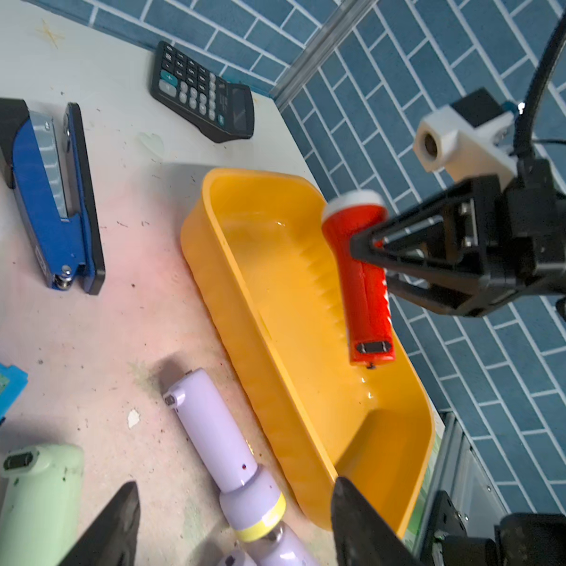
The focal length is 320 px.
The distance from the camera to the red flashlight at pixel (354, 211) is 21.9cm.
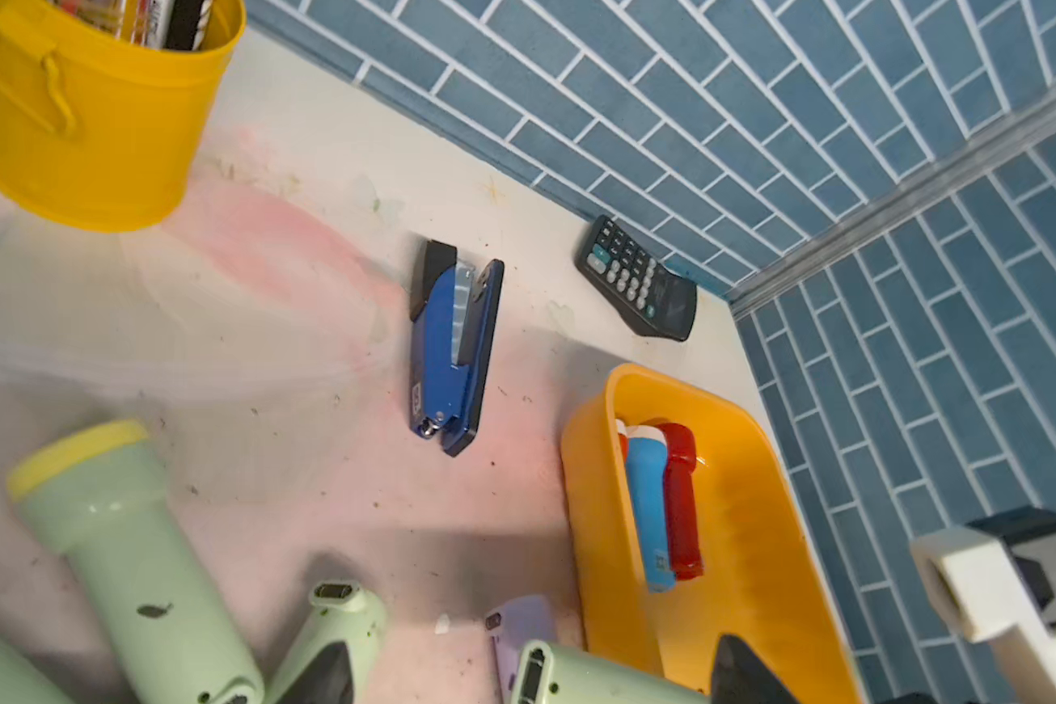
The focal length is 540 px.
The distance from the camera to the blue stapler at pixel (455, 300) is 38.6cm.
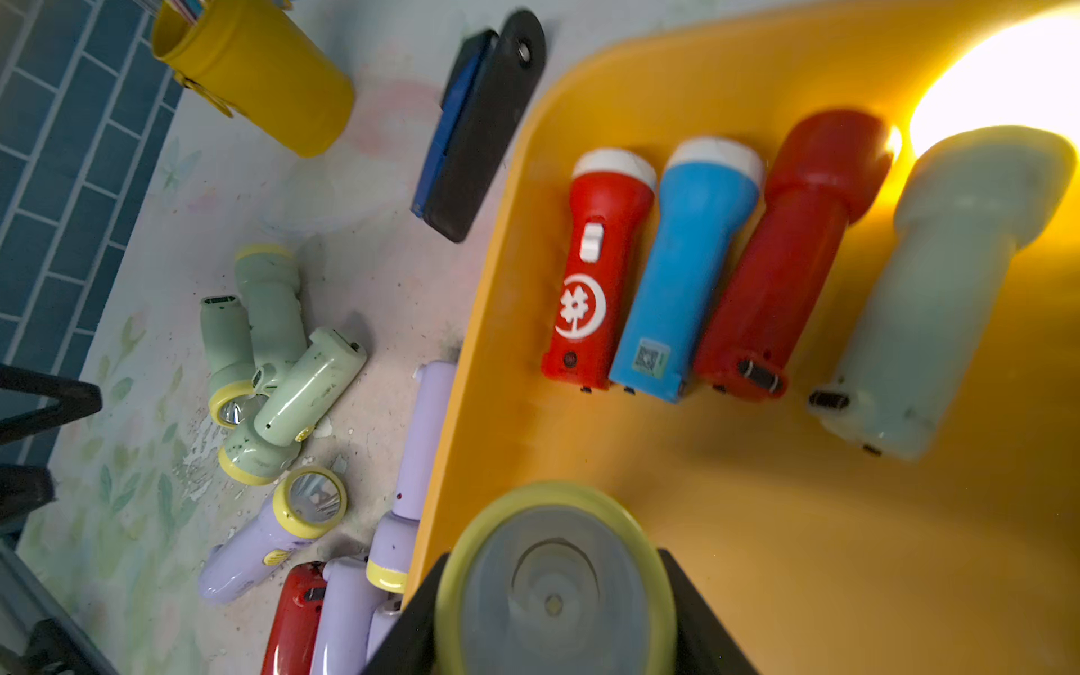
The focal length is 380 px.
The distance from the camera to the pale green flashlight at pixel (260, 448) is 28.0cm.
